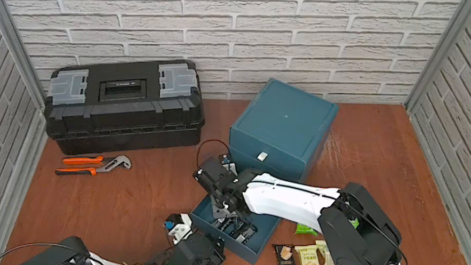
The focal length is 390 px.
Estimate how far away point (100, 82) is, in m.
1.03
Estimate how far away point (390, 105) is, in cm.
124.5
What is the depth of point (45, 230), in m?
0.96
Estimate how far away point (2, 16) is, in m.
1.00
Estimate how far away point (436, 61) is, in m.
1.10
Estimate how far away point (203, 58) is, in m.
1.14
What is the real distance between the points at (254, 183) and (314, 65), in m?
0.60
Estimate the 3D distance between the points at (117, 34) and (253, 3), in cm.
38.4
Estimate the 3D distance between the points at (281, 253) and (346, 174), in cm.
31.8
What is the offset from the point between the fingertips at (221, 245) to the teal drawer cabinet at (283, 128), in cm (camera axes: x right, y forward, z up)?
14.0, -2.5, 27.1
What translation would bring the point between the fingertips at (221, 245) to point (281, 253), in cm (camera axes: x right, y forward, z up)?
14.2, 0.5, -2.0
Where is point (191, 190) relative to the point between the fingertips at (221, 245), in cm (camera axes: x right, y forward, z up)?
-7.7, 13.3, 11.2
